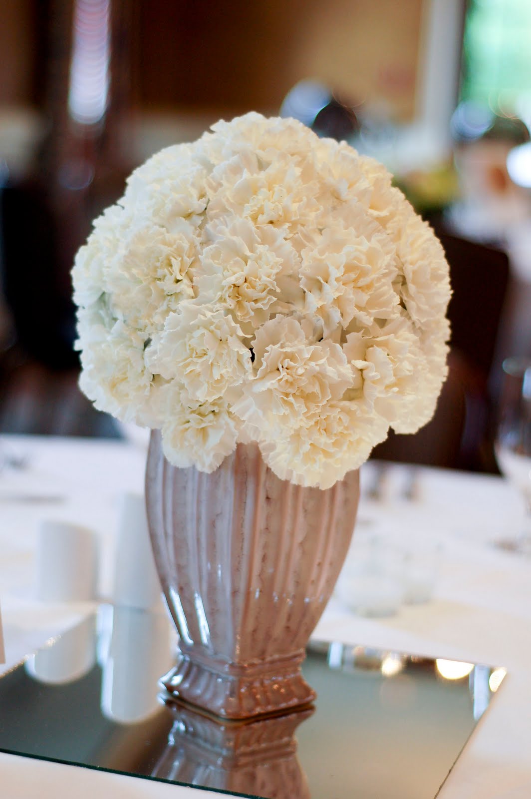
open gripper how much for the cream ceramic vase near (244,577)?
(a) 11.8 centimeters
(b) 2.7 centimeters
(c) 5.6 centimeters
(a) 11.8 centimeters
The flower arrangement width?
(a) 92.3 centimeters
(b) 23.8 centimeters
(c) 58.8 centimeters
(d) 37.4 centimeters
(b) 23.8 centimeters
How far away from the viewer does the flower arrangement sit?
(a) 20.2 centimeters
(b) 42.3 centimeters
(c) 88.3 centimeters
(c) 88.3 centimeters
